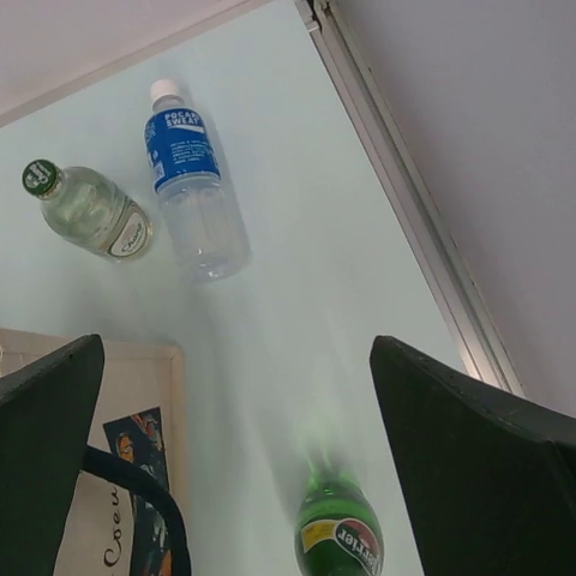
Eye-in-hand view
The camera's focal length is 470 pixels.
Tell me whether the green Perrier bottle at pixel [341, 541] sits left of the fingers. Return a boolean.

false

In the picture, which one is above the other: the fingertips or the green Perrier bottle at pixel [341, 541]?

the fingertips

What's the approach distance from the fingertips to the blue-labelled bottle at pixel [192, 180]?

10.8 in

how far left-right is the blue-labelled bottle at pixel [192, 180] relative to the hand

1.7 in left

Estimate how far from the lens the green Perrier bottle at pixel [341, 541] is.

12.0 in

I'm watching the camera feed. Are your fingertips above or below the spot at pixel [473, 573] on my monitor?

above

